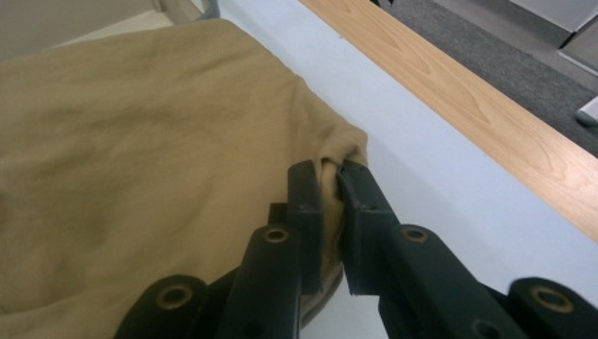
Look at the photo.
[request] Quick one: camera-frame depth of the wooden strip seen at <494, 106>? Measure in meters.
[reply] Somewhere near 0.323 meters.
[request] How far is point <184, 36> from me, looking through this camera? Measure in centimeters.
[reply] Estimated at 20.0 centimeters.
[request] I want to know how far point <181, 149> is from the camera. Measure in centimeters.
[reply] I'd say 17.9 centimeters.
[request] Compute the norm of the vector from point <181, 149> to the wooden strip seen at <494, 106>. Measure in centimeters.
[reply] That's roughly 31.6 centimeters.
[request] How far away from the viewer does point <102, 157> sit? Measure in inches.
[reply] About 6.7 inches.
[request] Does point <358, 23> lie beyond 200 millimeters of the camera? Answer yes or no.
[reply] yes
